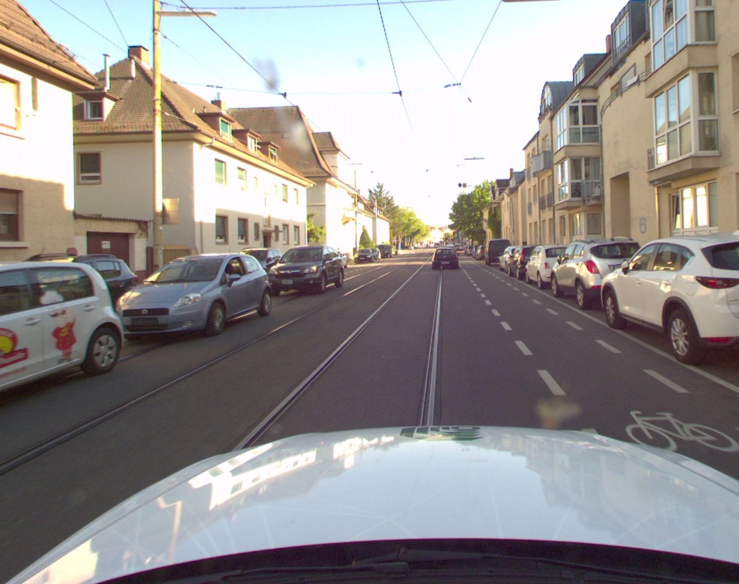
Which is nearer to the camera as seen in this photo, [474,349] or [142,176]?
[474,349]

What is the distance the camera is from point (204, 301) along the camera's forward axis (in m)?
8.99

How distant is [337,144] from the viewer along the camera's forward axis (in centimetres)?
5519

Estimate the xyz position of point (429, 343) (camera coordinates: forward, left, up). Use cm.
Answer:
(773, -98, -78)

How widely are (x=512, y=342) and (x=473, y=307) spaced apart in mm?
4348

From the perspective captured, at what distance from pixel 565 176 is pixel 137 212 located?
68.0 ft

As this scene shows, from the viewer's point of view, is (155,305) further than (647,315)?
Yes

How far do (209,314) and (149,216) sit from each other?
16991 mm

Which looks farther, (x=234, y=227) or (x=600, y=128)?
(x=234, y=227)

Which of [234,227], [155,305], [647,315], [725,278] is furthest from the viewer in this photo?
[234,227]

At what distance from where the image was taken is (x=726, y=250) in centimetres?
545

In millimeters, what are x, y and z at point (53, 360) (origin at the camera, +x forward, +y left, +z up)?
(6100, 3457, -713)

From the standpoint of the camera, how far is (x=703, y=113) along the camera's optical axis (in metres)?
11.8

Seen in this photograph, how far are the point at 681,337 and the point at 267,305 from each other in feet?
28.4

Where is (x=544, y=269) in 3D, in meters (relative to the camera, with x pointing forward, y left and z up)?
(15.88, -5.93, 0.75)

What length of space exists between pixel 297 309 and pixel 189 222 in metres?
13.6

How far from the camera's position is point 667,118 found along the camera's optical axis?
40.1ft

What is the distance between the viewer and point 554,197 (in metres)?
28.4

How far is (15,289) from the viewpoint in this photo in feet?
19.4

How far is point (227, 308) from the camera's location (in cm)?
984

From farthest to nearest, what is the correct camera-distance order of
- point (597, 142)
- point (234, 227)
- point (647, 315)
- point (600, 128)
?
point (234, 227)
point (597, 142)
point (600, 128)
point (647, 315)

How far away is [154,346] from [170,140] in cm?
1785

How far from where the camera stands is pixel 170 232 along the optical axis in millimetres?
23873
